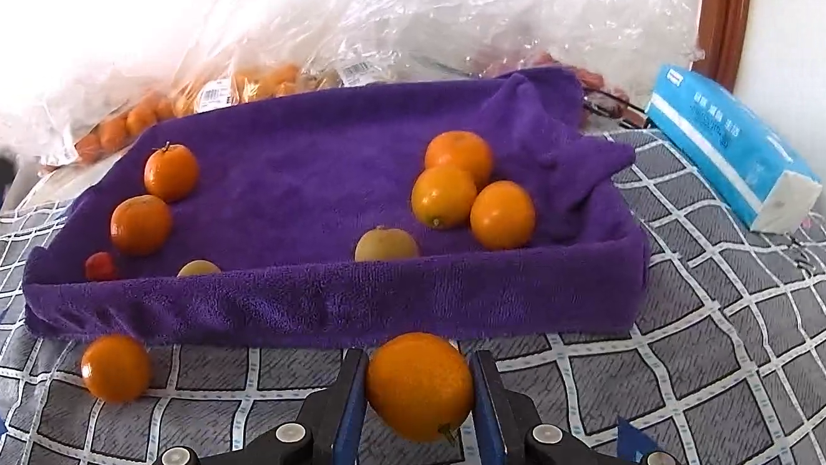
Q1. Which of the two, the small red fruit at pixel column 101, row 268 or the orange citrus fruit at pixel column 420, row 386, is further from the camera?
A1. Farther: the small red fruit

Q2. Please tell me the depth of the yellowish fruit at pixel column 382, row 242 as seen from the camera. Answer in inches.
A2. Around 6 inches.

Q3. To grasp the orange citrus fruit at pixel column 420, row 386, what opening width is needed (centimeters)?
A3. 3 centimeters wide.

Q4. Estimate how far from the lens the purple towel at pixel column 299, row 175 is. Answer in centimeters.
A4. The depth is 25 centimeters.

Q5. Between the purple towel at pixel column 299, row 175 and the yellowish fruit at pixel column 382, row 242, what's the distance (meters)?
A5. Straight line: 0.12 meters.

